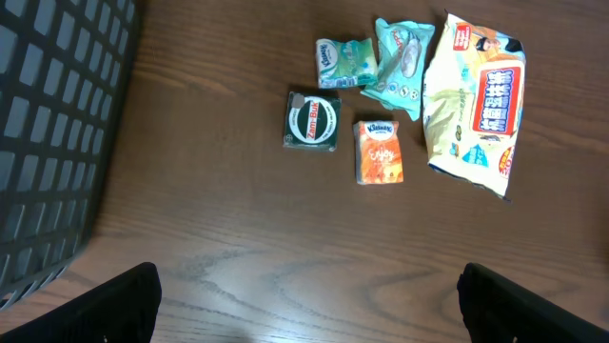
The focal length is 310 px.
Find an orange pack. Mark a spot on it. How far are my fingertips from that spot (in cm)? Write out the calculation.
Where the fingertips would meet: pixel (304, 281), depth ≈ 9.5 cm
Orange pack: pixel (377, 143), depth ≈ 35.9 cm
Forward = object depth - fingertip depth = 35.9 - 9.5 = 26.4 cm
Right of the fingertips ≈ 8.2 cm
Down from the fingertips ≈ -6.7 cm
Total distance = √(forward² + right² + down²) = √(26.4² + 8.2² + (-6.7)²) = 28.4 cm
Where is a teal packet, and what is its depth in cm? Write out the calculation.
Pixel: (404, 37)
Edges: (390, 108), (404, 21)
Apparent span = √((404 - 390)² + (108 - 21)²) = 88 px
Physical span ≈ 10.8 cm
Distance = focal length · physical span / apparent span = 310 · 10.8 / 88 = 38.0 cm
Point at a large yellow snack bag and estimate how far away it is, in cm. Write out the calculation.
Pixel: (474, 75)
Edges: (456, 176), (487, 29)
Apparent span = √((487 - 456)² + (176 - 29)²) = 150 px
Physical span ≈ 17.8 cm
Distance = focal length · physical span / apparent span = 310 · 17.8 / 150 = 36.8 cm
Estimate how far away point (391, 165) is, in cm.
36.3
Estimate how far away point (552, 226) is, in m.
0.410
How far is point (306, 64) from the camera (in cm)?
39.3
